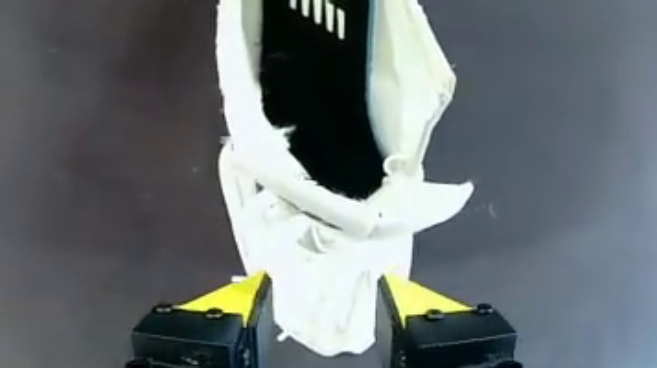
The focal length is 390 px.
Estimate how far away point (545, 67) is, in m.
0.248
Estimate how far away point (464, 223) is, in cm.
26.2
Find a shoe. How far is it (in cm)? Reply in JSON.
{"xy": [334, 74], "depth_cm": 19.8}
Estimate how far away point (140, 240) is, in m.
0.244
